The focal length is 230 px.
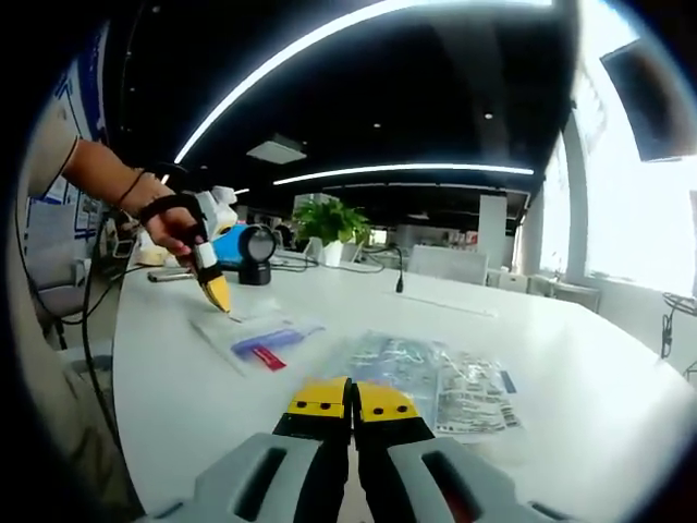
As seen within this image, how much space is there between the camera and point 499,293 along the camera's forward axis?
0.72 meters

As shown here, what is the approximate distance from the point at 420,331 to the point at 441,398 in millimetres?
174

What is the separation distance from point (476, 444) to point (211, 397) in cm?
18.4

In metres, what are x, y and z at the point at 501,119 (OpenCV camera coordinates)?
(1.794, -1.911, 2.076)

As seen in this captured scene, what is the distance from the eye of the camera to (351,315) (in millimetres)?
365

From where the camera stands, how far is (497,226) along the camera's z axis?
450.2 centimetres

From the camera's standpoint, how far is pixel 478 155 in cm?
309.9

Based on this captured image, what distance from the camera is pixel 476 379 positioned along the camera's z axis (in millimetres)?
168

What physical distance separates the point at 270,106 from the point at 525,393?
369.3cm

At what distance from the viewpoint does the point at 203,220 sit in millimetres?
265

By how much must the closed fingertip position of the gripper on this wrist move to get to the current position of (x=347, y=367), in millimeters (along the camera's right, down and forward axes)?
(-23, 32, 63)

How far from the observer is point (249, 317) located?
29.3 centimetres

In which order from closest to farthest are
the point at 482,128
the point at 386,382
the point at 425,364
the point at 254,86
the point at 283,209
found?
the point at 386,382 → the point at 425,364 → the point at 254,86 → the point at 482,128 → the point at 283,209

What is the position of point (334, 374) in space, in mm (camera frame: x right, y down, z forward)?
(-22, 91, 183)

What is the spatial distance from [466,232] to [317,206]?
4.85 meters

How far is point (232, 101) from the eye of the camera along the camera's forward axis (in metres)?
2.05

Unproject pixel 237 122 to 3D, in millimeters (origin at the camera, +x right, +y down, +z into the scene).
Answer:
(-2037, -2420, 2848)

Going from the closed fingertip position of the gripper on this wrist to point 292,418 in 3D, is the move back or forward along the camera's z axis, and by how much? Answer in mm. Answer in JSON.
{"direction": "back", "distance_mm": 59}

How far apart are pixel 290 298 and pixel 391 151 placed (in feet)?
12.73

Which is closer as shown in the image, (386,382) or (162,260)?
(386,382)

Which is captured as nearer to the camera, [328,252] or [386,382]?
[386,382]

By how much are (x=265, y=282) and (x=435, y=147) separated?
3.67 meters

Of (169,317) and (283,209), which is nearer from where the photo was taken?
(169,317)

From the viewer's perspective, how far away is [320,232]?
100.3 cm

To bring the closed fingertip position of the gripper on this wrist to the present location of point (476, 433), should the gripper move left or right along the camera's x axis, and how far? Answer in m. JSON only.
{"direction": "right", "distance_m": 0.063}

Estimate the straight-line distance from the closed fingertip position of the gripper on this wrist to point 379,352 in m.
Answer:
0.10

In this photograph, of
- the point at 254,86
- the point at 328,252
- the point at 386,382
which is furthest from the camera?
the point at 254,86
